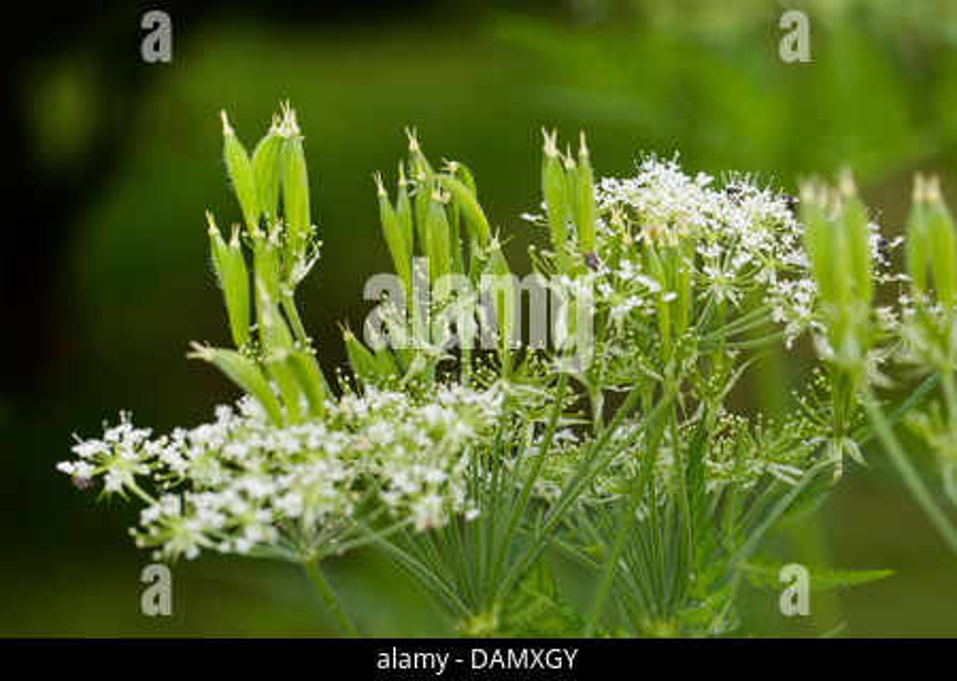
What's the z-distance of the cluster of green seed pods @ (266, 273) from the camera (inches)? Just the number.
9.0
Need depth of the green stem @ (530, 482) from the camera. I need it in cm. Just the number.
22.8
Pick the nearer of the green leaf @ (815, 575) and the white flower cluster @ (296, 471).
white flower cluster
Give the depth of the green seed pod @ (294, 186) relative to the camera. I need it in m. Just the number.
0.236
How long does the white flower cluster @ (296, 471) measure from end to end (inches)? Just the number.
2.0
